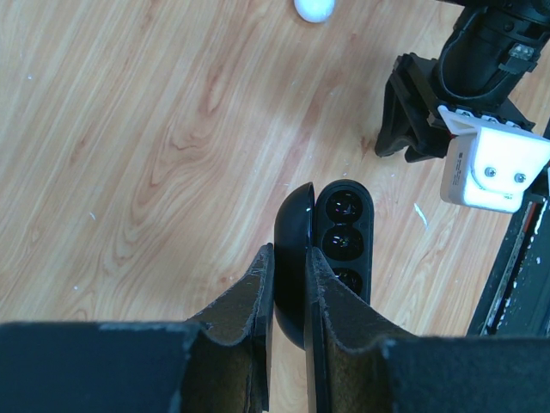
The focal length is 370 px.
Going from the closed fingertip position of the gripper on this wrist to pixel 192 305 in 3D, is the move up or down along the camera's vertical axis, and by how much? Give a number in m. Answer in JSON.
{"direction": "down", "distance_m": 0.075}

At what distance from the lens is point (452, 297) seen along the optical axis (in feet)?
1.336

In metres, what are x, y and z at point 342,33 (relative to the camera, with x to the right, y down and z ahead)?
(0.069, -0.176, 0.377)

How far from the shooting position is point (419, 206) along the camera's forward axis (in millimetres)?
397

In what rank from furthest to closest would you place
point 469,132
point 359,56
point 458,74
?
point 359,56 → point 458,74 → point 469,132

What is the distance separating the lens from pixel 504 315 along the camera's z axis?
423mm

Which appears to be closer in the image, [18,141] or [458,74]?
[458,74]

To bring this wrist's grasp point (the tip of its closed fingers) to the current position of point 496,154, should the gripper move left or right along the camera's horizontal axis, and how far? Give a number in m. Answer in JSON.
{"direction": "right", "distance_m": 0.117}

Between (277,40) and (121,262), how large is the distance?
0.840ft

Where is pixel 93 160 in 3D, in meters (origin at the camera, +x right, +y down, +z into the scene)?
(-0.159, -0.040, 0.334)

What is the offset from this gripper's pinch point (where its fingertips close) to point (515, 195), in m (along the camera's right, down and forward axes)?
(0.132, -0.025, 0.057)

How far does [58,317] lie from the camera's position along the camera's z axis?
1.085 ft

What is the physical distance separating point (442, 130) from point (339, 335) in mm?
229

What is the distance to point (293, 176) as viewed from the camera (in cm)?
36.9

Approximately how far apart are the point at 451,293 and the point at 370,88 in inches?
9.61

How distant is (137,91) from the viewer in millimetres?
340

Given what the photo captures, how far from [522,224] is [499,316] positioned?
0.371 ft

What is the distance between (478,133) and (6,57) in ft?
1.202

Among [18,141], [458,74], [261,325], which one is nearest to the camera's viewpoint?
[261,325]

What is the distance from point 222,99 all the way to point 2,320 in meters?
0.269

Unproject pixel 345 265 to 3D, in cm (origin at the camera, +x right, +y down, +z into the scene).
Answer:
(2.8, 2.3, 14.4)

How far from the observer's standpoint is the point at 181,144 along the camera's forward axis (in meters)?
0.348

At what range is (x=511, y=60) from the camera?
0.223 m

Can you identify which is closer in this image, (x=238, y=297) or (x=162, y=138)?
(x=238, y=297)

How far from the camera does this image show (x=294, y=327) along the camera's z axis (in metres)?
0.135

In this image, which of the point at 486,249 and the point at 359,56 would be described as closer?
the point at 359,56

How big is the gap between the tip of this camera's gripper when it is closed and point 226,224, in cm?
21.5
